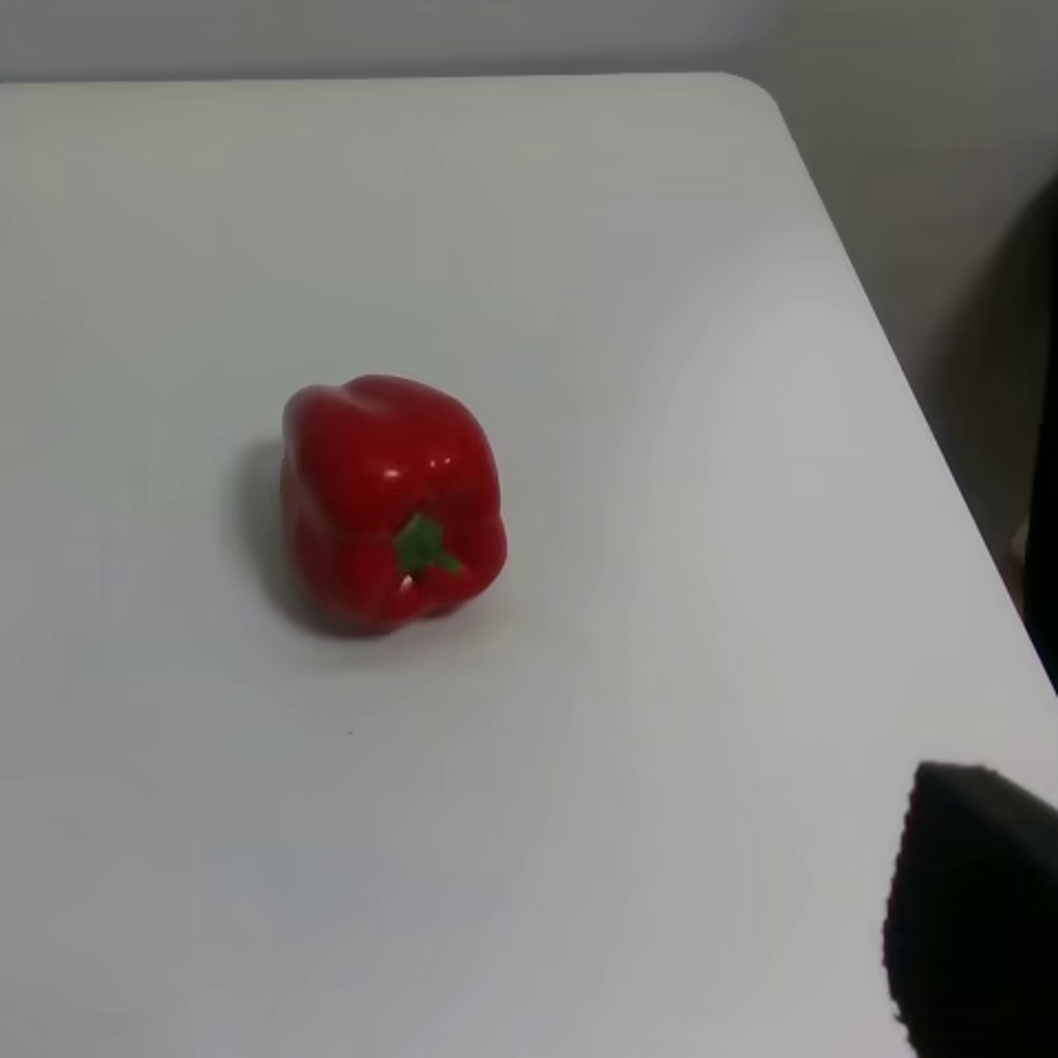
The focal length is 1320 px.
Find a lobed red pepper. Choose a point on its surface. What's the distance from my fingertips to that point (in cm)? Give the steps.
Where the fingertips would meet: at (419, 878), depth ~ 12.0 cm
Lobed red pepper: at (389, 483), depth ~ 41.4 cm
Forward = object depth - fingertip depth = 41.4 - 12.0 = 29.4 cm
Right of the fingertips ~ 0.2 cm
Down from the fingertips ~ -4.8 cm
Distance = sqrt(forward**2 + right**2 + down**2) = sqrt(29.4**2 + 0.2**2 + (-4.8)**2) = 29.8 cm
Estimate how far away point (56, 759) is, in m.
0.42
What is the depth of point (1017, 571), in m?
1.18
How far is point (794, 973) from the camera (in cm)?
38.3
